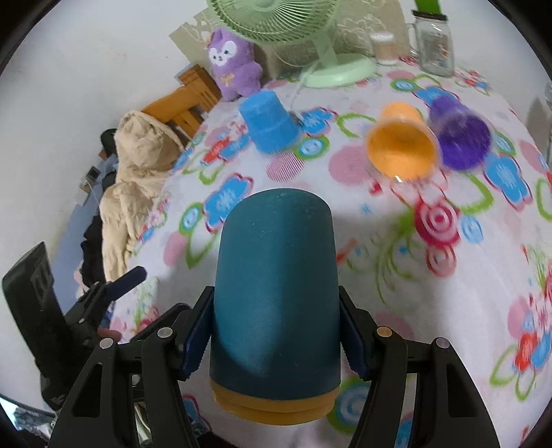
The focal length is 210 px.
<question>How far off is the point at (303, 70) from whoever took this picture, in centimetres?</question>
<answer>36.9</answer>
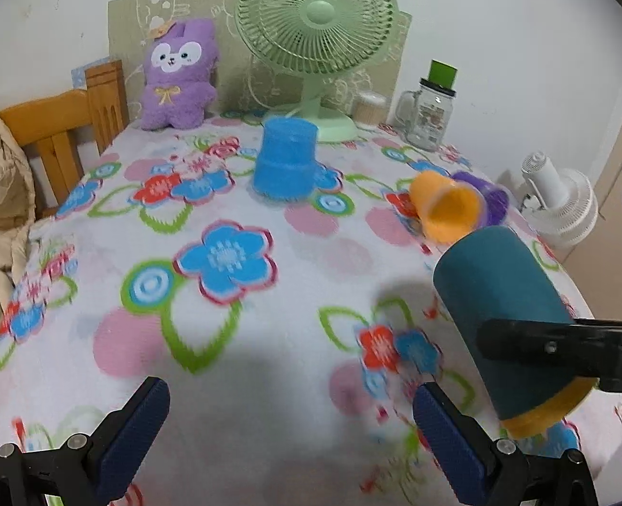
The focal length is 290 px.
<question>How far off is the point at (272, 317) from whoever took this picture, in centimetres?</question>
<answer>20.2</answer>
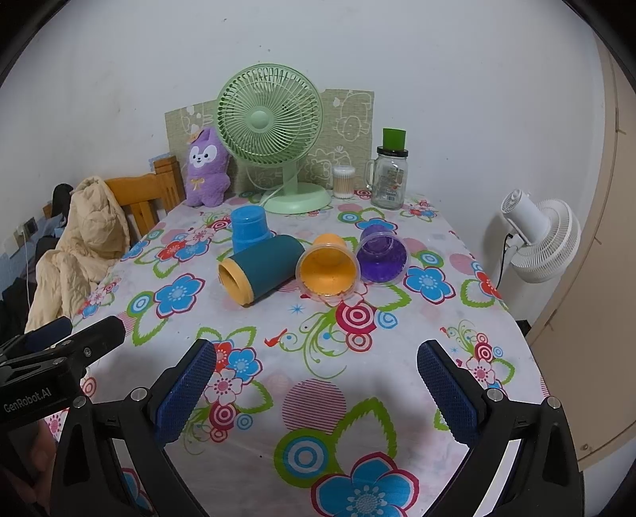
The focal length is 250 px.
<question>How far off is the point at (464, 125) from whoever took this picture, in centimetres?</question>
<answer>51.1</answer>
